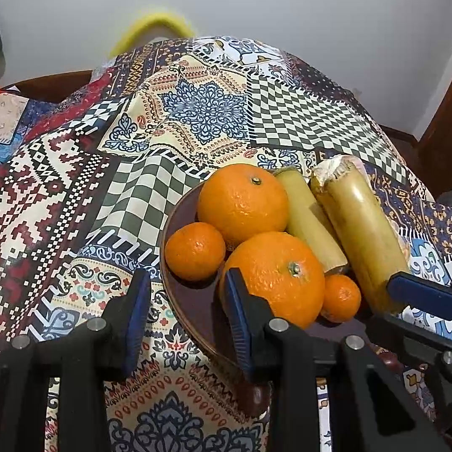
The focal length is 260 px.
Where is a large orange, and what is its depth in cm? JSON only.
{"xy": [241, 200], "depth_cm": 16.0}
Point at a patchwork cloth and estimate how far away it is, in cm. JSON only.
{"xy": [30, 249], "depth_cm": 15.9}
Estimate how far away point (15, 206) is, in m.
0.176
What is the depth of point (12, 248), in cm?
15.2
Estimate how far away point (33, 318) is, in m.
0.120
